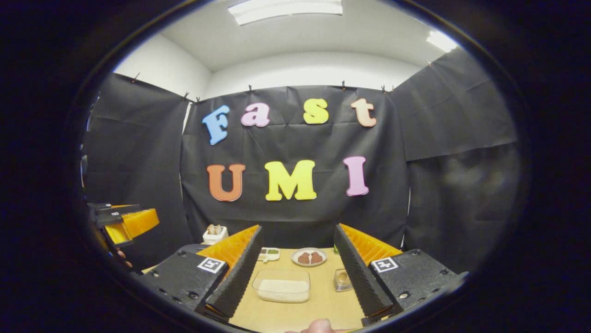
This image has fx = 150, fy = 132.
The distance from the camera to point column 276, row 128 is 105.6 centimeters.
Comparing point column 203, row 157 and point column 347, row 69, the smaller distance from the camera belongs to point column 203, row 157.
The estimated depth of point column 354, row 261 from the camera is 7.9 centimeters.
The photo places point column 322, row 70 at a depth of 142.2 centimeters.
The range from the camera to point column 268, row 145 is 104.1 centimeters.
Along the camera's viewing axis, point column 235, row 265 is 7.2 centimeters out.
